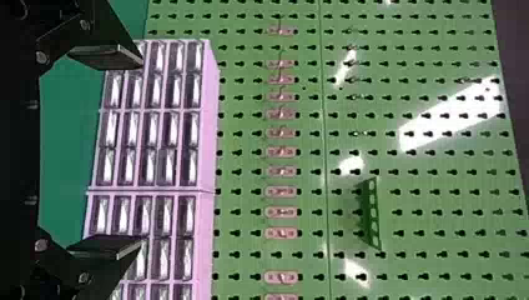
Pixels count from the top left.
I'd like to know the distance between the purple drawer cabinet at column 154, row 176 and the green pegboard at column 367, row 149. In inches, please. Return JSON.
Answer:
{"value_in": 19.9}
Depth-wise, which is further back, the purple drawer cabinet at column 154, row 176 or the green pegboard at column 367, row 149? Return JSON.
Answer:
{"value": "green pegboard"}
